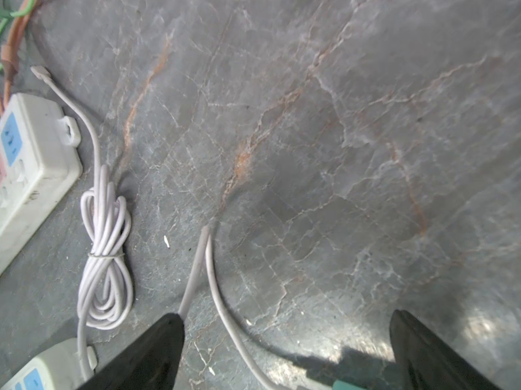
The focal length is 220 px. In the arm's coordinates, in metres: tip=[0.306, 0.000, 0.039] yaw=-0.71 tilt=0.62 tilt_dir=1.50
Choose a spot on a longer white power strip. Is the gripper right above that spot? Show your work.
Longer white power strip: pixel (28, 168)
Spot straight below the gripper: (309, 295)
Gap right in the image: about -0.234 m
Gap up in the image: about 0.072 m
Image right, in the arm's axes = (cos(yaw), sin(yaw)) = (cos(-0.71), sin(-0.71)) = (0.758, -0.652)
Image up, in the arm's axes = (-sin(yaw), cos(yaw)) = (0.652, 0.758)
Move = gap right * image right + gap up * image up = -0.234 * (0.758, -0.652) + 0.072 * (0.652, 0.758) = (-0.130, 0.207) m
New position = tip + move = (0.306, 0.000) + (-0.130, 0.207) = (0.176, 0.207) m
Distance to move = sqrt((-0.130)^2 + 0.207^2) = 0.244 m
Lined up (within 0.02 m)? 0.244 >= 0.02, so no
